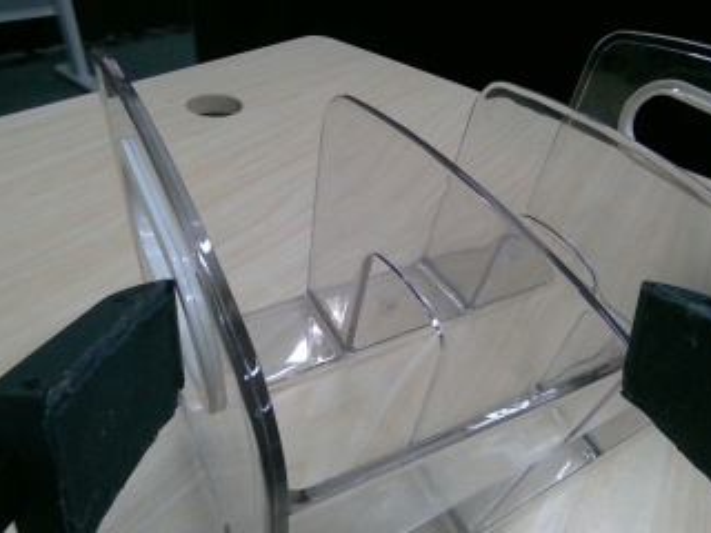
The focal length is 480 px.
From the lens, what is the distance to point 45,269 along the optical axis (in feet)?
0.869

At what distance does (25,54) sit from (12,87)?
30.8cm

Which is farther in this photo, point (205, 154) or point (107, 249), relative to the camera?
point (205, 154)

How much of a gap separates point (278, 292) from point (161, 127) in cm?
21.2

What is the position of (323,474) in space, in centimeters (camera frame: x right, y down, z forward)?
(-1.3, 8.6, 20.0)

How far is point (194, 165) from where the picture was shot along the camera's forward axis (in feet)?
1.182

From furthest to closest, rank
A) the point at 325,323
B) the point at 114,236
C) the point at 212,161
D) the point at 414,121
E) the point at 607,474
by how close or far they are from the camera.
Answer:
the point at 414,121
the point at 212,161
the point at 114,236
the point at 325,323
the point at 607,474

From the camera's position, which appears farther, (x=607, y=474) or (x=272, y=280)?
(x=272, y=280)

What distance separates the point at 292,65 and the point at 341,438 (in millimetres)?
444

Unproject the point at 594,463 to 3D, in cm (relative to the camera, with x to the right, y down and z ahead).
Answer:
(10.9, 9.0, 21.7)

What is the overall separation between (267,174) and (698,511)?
0.318 m

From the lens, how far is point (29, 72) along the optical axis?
1878mm

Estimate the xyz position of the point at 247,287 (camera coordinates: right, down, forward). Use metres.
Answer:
(-0.061, 0.012, 0.273)

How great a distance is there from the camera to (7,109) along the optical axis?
65.07 inches

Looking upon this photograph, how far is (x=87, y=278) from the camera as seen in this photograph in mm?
264

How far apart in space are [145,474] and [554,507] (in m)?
0.168

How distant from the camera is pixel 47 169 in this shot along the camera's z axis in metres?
0.333

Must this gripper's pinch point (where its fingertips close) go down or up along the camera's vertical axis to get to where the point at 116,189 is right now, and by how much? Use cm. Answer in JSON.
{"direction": "up", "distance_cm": 5.9}

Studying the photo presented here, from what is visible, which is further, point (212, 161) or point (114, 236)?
point (212, 161)

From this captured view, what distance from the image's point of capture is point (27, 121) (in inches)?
14.85

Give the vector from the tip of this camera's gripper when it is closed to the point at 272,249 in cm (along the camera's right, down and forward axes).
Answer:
(-6.3, -1.7, 18.7)

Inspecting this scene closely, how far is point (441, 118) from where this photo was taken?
1.558ft

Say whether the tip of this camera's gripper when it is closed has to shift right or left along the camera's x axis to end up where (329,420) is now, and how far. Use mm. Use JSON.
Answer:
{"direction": "left", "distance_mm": 23}

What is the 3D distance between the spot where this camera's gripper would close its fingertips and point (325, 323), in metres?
0.152

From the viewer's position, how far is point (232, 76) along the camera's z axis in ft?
1.604

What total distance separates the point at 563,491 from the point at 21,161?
1.284 ft

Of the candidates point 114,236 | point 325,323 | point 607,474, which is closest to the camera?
point 607,474
